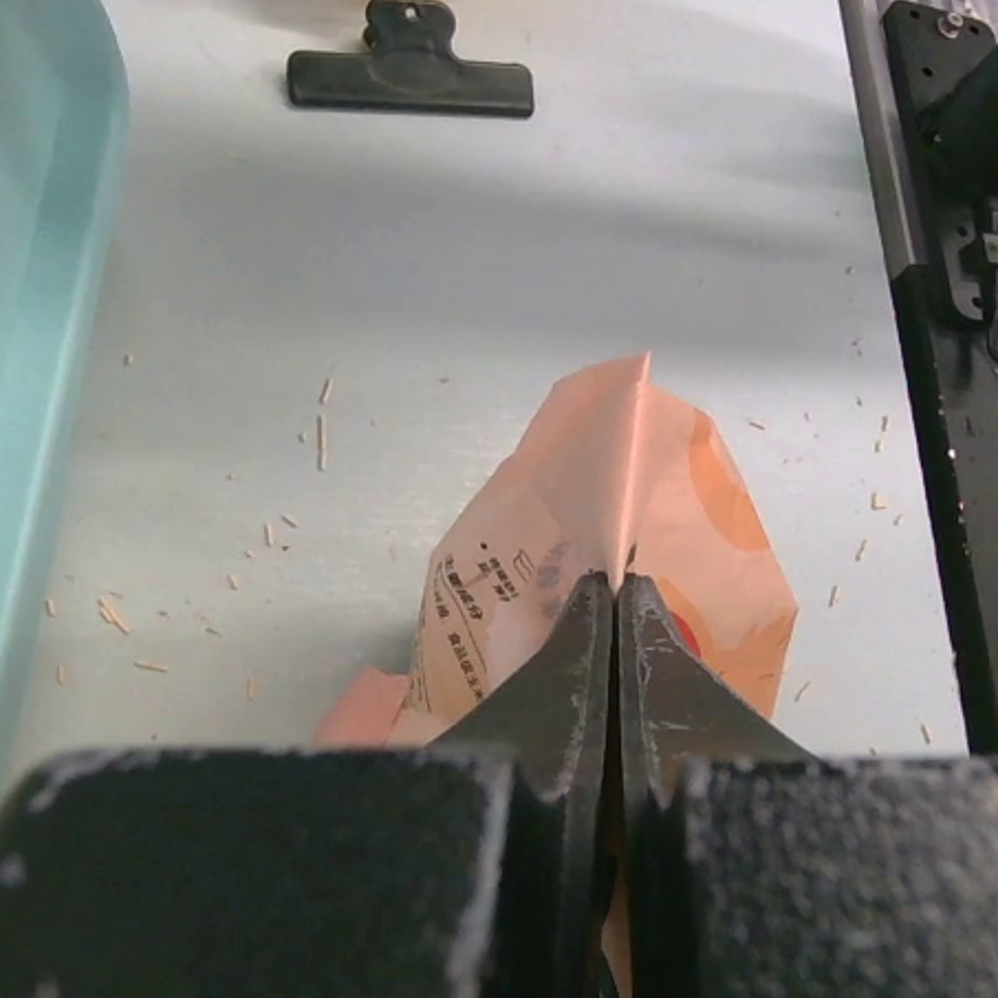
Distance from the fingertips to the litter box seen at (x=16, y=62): 192 mm.
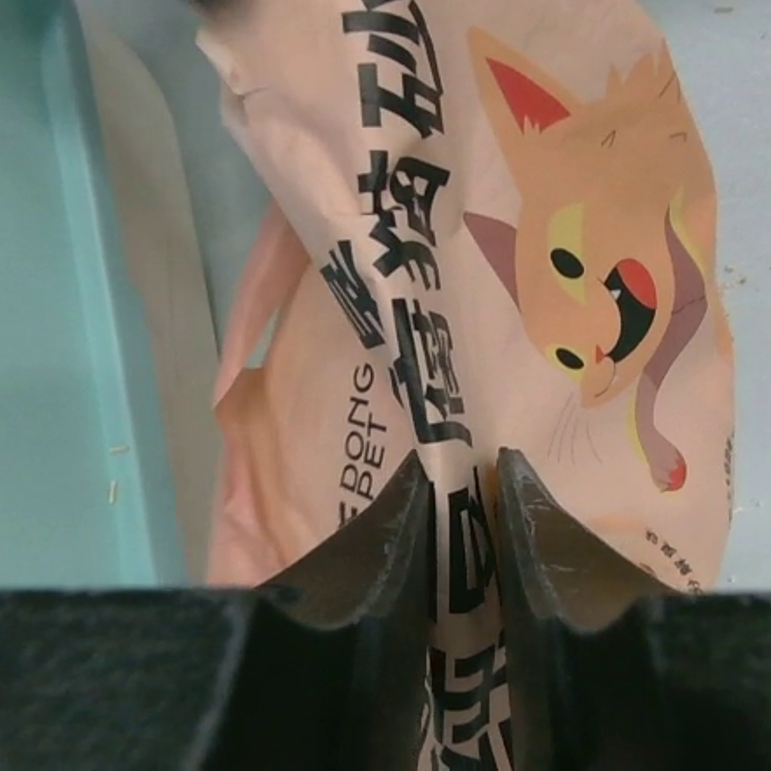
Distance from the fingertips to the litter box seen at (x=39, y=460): 159 mm.
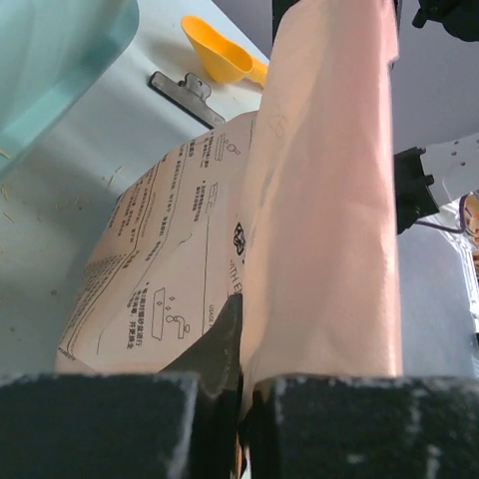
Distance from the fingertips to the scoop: 392 mm.
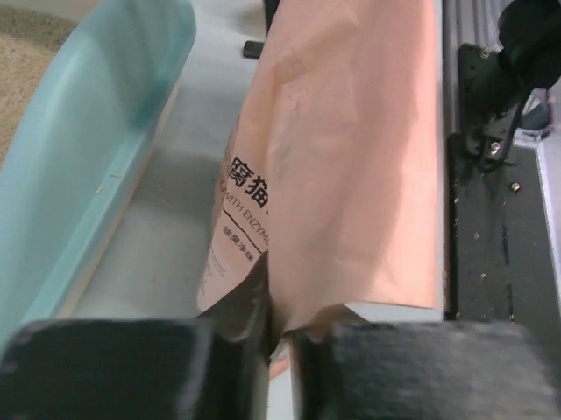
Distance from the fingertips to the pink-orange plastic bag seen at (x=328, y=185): 62 mm.
